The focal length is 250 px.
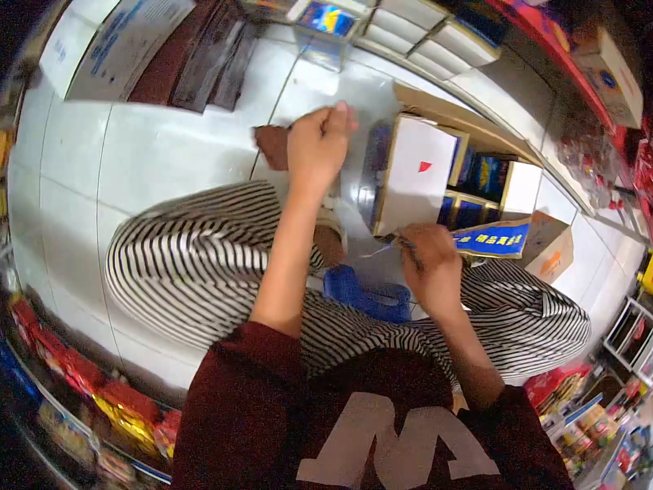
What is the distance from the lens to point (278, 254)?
239mm

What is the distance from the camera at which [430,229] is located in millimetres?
275

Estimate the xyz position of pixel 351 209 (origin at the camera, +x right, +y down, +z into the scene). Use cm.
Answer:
(5.4, -7.8, 56.0)

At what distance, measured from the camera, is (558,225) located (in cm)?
47.6

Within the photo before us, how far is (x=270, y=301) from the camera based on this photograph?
246 millimetres

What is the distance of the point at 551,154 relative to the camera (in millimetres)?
433

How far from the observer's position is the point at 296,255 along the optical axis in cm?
23.6

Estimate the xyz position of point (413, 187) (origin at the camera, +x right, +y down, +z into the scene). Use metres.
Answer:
(0.125, -0.085, 0.345)

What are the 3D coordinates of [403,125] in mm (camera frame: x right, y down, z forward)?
(105, -171, 319)

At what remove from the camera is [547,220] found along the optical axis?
0.482 metres

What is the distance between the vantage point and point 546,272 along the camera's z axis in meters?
0.475

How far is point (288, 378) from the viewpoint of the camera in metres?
0.289
